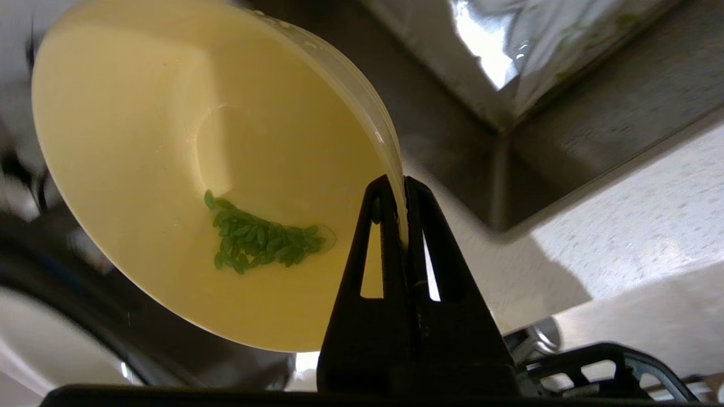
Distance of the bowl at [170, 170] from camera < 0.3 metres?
yes
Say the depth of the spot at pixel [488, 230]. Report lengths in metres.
0.355 metres
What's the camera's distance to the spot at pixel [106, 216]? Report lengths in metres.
0.166 metres
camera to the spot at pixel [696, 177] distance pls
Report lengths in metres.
0.265 metres
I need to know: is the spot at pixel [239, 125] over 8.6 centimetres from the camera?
yes
